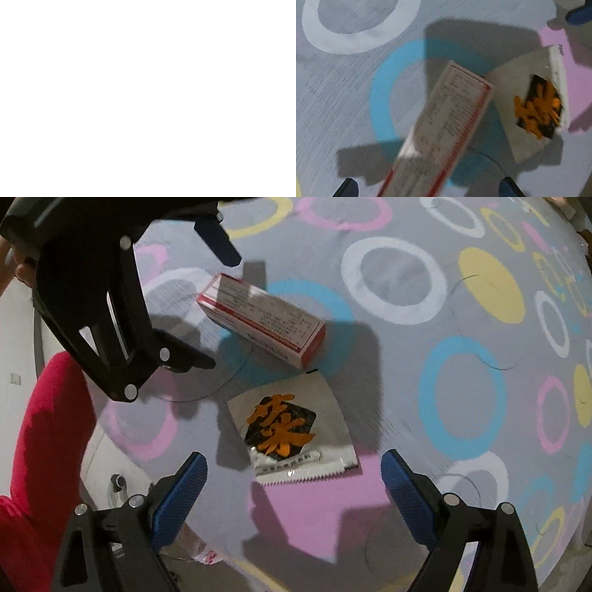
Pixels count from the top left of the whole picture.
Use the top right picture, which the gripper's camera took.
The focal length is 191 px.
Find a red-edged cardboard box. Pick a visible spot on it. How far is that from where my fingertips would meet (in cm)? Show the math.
Where the fingertips would meet: pixel (427, 177), depth ≈ 13.1 cm
Red-edged cardboard box: pixel (437, 142), depth ≈ 10.8 cm
Forward = object depth − fingertip depth = 10.8 − 13.1 = -2.3 cm
Right of the fingertips ≈ 0.6 cm
Down from the fingertips ≈ -2.6 cm
Total distance = √(forward² + right² + down²) = √((-2.3)² + 0.6² + (-2.6)²) = 3.5 cm
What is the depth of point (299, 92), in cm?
12.3
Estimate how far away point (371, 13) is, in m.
0.126
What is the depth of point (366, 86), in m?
0.129
